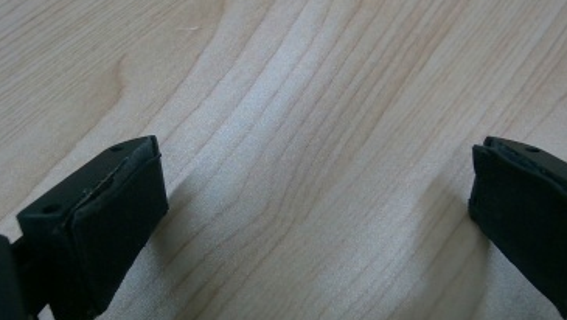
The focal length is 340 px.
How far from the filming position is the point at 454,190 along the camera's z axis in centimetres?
9.9

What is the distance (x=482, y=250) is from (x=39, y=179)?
13.1cm

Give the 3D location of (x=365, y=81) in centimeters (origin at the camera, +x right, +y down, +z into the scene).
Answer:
(2.8, -2.7, 11.5)

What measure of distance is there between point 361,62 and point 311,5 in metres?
0.032

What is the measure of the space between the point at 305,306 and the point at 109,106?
8.9 centimetres

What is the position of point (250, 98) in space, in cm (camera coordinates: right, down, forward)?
(-1.1, -2.1, 11.3)

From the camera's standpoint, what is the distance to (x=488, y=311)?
85mm

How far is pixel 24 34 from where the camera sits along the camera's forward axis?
0.414ft

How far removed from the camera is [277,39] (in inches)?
4.85

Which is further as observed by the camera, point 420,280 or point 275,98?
point 275,98

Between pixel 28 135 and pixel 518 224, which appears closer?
pixel 518 224

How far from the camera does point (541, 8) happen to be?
126 mm

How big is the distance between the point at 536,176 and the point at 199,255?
8.3 cm

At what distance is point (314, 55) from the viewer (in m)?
0.120

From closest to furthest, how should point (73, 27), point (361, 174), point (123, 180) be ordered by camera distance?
point (123, 180)
point (361, 174)
point (73, 27)

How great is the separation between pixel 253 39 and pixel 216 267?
3.15 inches

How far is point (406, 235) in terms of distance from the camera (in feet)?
0.308

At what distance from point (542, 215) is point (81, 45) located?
14.8 cm

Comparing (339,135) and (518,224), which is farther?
(339,135)

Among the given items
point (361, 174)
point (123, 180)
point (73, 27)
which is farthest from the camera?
point (73, 27)

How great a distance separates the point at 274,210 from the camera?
98 millimetres

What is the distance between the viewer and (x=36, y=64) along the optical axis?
12.1cm

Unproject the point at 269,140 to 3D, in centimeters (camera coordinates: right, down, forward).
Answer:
(-0.4, -0.6, 10.7)
